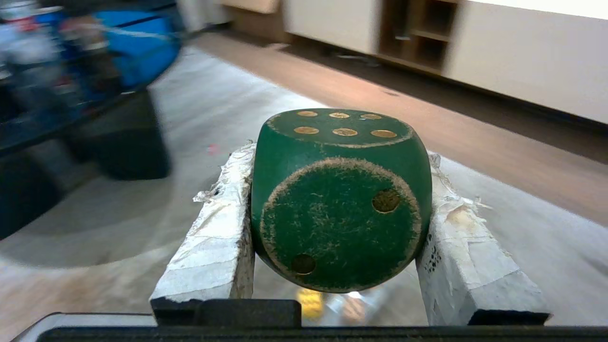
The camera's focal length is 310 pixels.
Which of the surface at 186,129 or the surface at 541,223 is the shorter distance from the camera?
surface at 541,223
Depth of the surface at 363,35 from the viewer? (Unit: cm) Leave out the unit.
148.7
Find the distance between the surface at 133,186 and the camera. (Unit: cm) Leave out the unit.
108.1
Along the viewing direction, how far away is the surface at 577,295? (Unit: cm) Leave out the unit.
72.1
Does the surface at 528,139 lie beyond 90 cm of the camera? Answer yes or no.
yes
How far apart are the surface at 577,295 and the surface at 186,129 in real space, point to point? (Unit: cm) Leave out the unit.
139.6
